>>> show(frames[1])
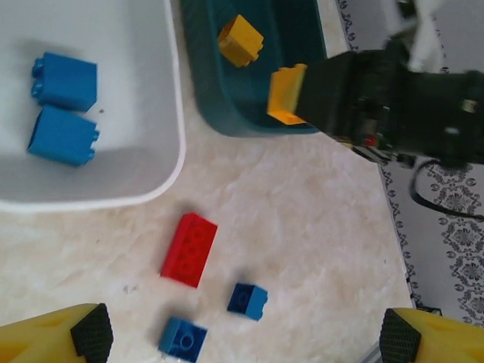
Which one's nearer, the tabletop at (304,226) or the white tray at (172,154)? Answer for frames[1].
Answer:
the white tray
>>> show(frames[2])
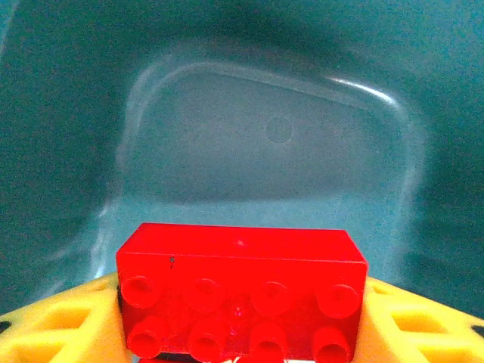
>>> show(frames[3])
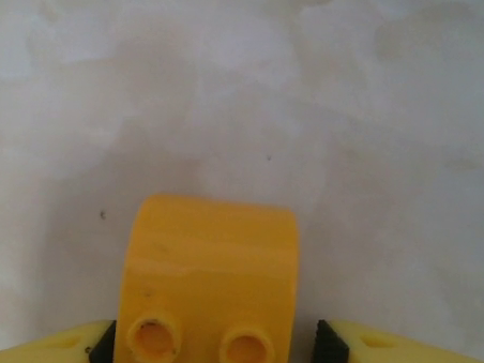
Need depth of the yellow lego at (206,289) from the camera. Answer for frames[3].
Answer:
3.0 inches
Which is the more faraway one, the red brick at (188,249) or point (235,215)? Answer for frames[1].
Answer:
point (235,215)
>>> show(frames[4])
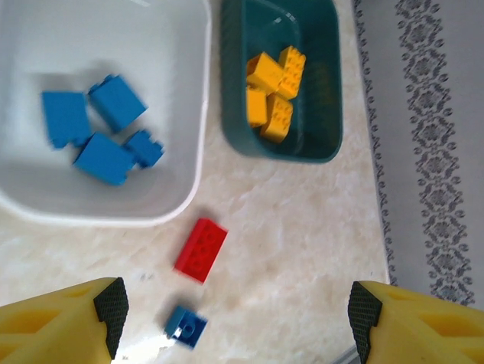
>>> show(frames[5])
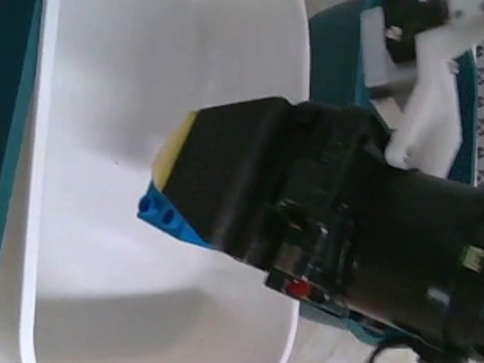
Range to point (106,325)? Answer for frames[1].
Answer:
3.6 inches
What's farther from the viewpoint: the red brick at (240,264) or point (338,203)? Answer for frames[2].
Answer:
point (338,203)
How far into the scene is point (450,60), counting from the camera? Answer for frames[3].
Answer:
3.7 inches
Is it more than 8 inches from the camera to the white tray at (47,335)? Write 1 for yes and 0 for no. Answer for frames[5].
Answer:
1
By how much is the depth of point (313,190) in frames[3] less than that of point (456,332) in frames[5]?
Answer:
4.0 inches
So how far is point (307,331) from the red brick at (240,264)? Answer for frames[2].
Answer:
1.0 inches
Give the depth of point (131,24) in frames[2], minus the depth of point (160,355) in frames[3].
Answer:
1.3 inches
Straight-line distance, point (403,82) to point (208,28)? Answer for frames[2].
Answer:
3.2 inches
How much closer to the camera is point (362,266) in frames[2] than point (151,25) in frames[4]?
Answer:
9.8 inches
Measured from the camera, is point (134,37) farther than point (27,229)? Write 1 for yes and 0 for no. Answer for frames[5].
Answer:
1
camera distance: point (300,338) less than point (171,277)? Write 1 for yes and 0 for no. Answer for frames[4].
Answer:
0
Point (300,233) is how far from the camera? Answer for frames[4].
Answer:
17.3 inches
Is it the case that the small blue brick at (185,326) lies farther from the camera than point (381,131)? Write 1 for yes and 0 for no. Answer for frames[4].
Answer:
0
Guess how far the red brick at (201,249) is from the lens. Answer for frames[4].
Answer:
12.7 inches
